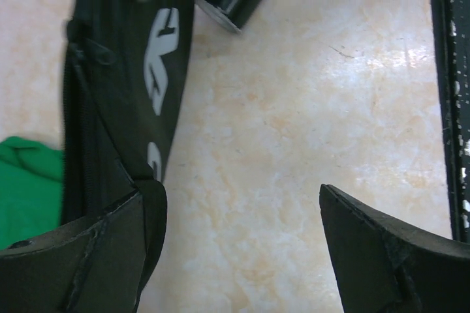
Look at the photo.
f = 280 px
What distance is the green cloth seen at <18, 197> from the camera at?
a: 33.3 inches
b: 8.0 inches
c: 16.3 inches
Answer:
c
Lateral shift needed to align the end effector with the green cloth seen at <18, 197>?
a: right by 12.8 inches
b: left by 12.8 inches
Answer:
b
